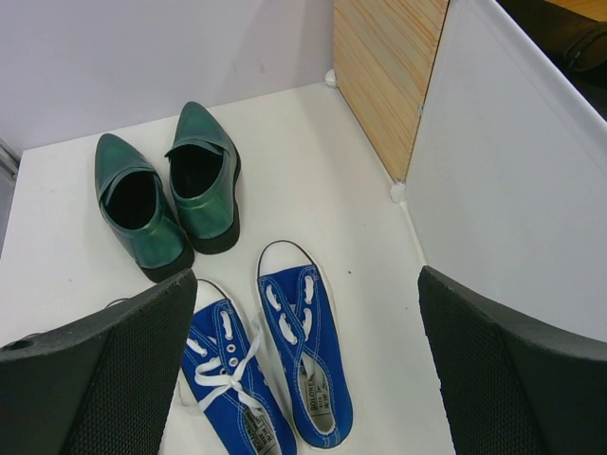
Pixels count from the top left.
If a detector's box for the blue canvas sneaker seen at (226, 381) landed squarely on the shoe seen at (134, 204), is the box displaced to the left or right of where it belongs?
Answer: Left
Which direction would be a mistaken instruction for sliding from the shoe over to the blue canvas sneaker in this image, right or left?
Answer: Left
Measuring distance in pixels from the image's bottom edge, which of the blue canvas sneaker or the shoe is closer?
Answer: The blue canvas sneaker
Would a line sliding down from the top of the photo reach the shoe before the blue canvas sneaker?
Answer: Yes
